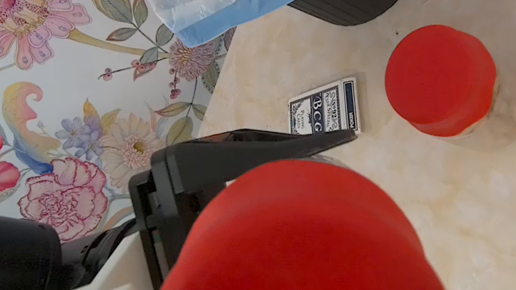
[request] Is the red lid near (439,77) too wide for gripper fingers that max out at 3 cm?
1. No
2. Yes
[reply] 2
[request] Tell me: right or left, which way does the red lid have to move to be centred across the width of the photo?
1. right
2. left
[reply] 2
